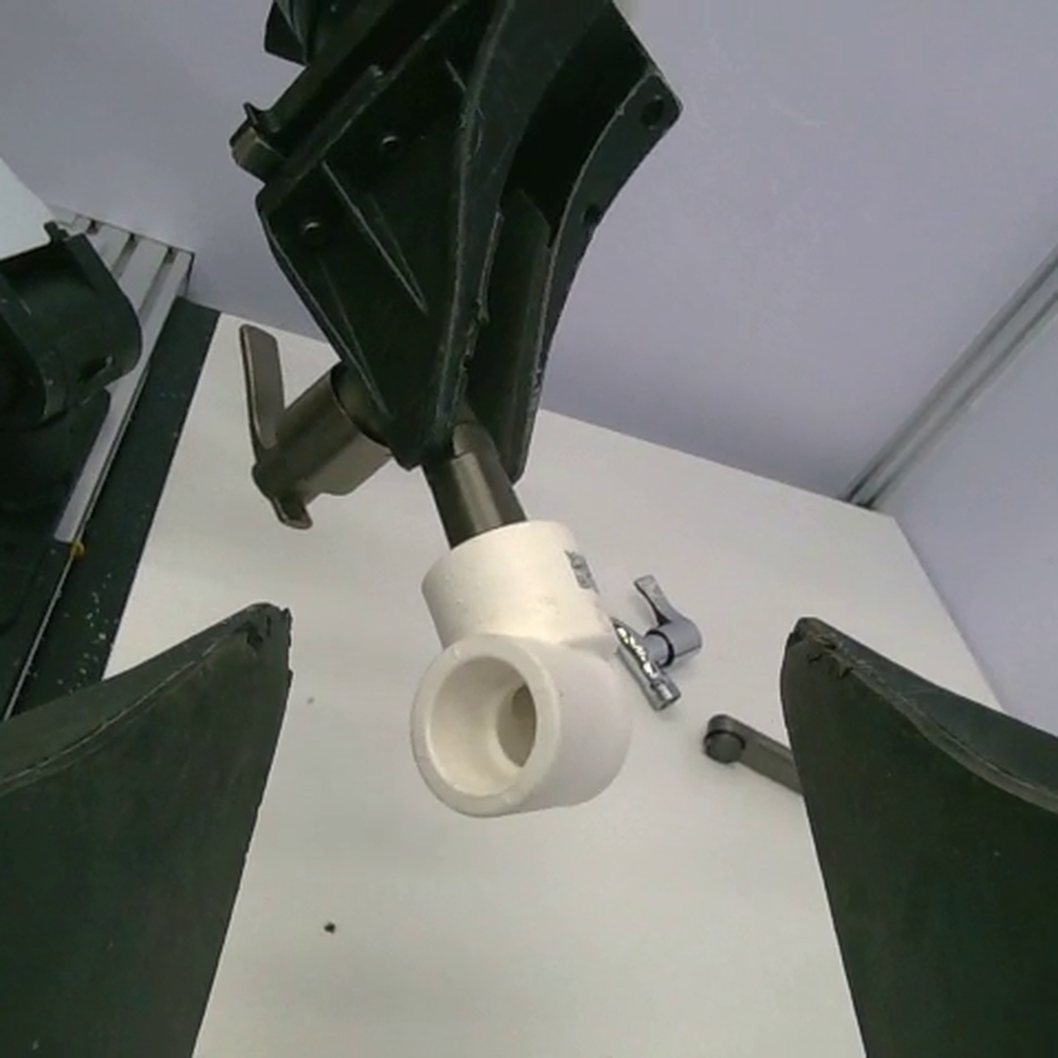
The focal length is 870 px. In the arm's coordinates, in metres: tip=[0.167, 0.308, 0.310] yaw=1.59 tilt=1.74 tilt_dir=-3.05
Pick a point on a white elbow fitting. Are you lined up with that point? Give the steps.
White elbow fitting: pixel (521, 721)
Spot straight below the gripper: (467, 724)
Error right in the picture: about 0.011 m
Error up in the picture: about 0.003 m
Picture right, in the arm's axes = (cos(yaw), sin(yaw)) = (cos(1.59), sin(1.59)) = (-0.019, 1.000)
Picture up, in the arm's axes = (-sin(yaw), cos(yaw)) = (-1.000, -0.019)
Move = error right * picture right + error up * picture up = 0.011 * (-0.019, 1.000) + 0.003 * (-1.000, -0.019) = (-0.003, 0.011) m
Goal = tip + move = (0.167, 0.308) + (-0.003, 0.011) = (0.164, 0.319) m
Length of the move = sqrt((-0.003)^2 + 0.011^2) = 0.011 m
Lined up (within 0.02 m)? 0.011 < 0.02, so yes
